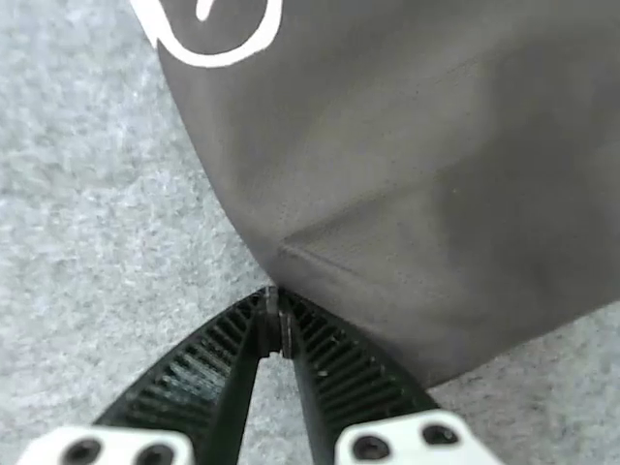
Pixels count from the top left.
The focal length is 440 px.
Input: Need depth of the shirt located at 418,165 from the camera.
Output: Around 0.130 meters.
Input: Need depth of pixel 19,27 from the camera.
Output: Around 0.121 meters.
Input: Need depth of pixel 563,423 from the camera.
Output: Around 0.162 meters.
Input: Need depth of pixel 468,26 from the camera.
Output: Around 0.130 meters.
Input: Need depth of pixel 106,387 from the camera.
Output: Around 0.143 meters.
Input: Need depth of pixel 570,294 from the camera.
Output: Around 0.146 meters.
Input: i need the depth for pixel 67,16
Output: Maybe 0.122 meters.
